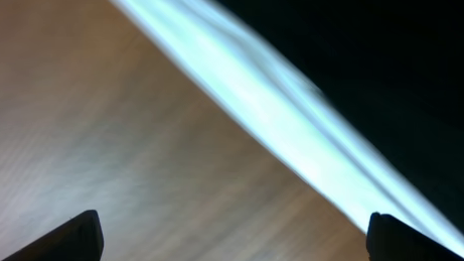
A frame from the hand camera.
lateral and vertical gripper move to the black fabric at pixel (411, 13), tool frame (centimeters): right: 7.9, up: 4.8
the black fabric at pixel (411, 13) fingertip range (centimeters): 12.6
